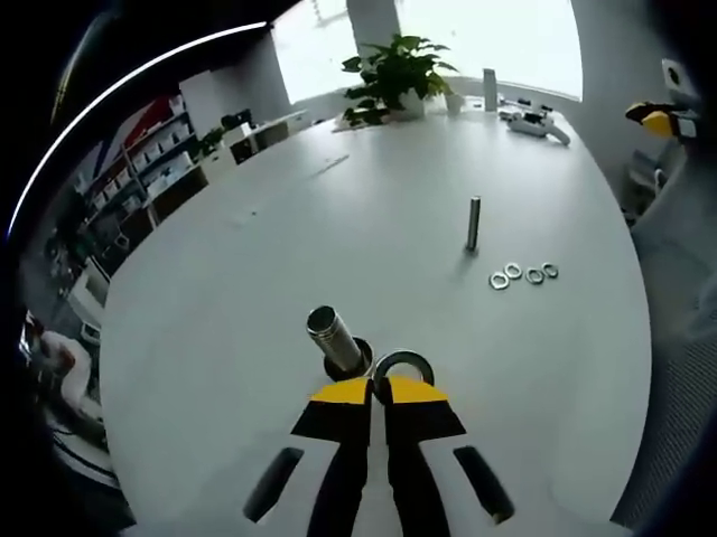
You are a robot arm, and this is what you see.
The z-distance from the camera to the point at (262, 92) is 3299 mm.
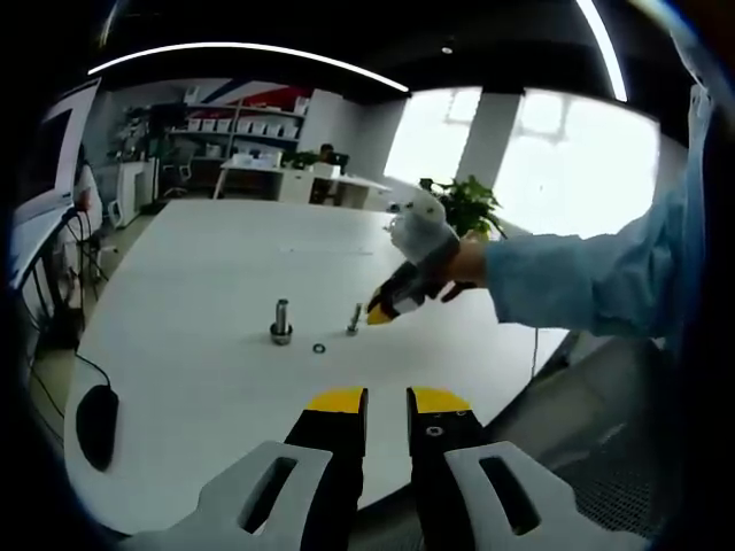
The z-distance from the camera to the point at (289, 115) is 4136 mm.
